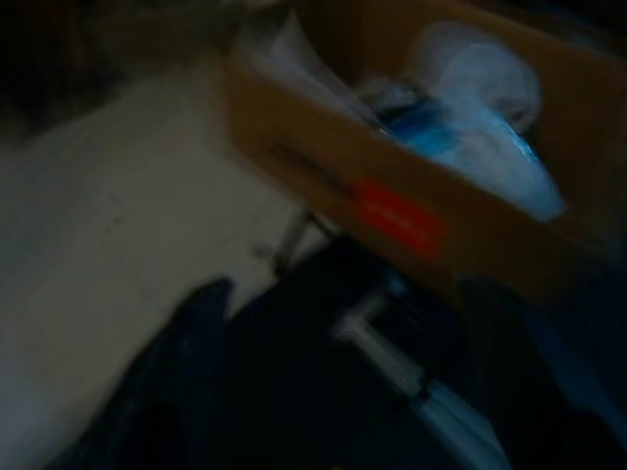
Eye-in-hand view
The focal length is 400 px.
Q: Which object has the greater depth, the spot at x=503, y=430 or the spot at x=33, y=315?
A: The spot at x=33, y=315.
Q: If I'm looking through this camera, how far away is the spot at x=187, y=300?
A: 8.8 cm.
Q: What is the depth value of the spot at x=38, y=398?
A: 81.4 cm.
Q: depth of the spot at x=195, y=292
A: 9.3 cm.
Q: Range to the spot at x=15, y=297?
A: 83.6 cm.
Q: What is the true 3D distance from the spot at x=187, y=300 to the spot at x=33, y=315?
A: 96.4 cm.
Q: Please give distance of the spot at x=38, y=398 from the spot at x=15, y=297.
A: 21.6 cm.
